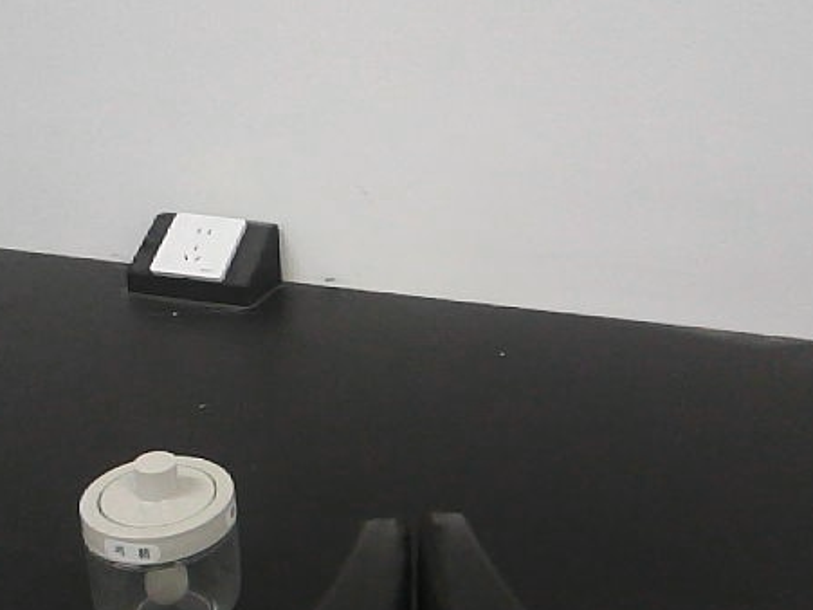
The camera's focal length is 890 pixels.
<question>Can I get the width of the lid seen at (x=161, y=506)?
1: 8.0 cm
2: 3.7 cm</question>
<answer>1</answer>
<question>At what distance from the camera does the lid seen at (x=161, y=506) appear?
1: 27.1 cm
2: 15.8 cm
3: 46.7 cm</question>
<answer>3</answer>
